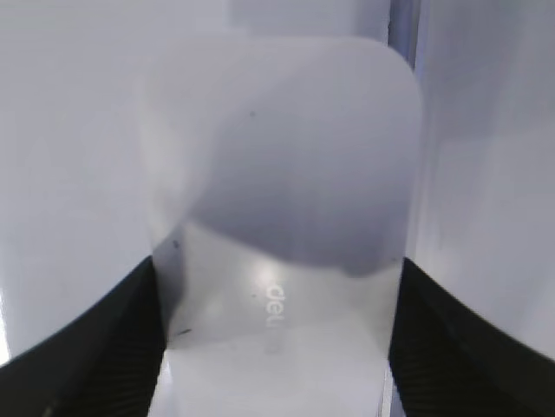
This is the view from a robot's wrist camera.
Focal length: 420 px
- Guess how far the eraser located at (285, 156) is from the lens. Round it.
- Estimated at 4 inches.
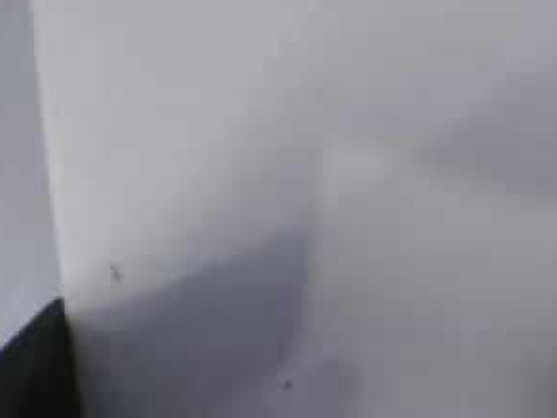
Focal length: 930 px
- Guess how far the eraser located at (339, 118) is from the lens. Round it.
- Estimated at 4 inches.
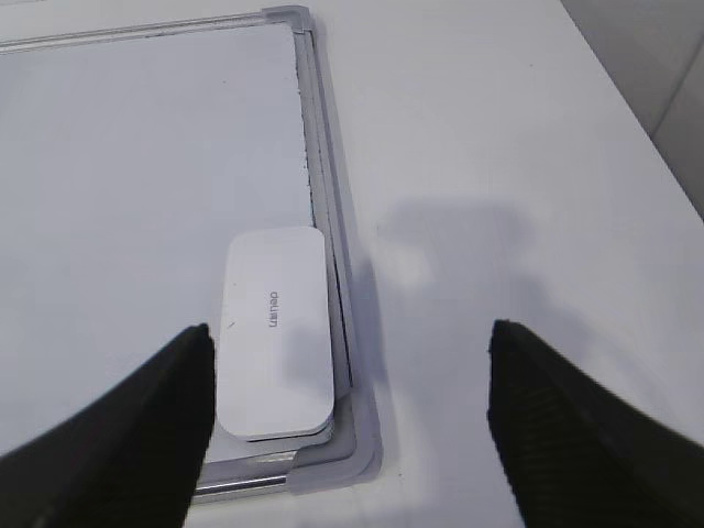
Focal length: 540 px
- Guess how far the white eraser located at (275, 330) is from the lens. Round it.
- Estimated at 12 inches.
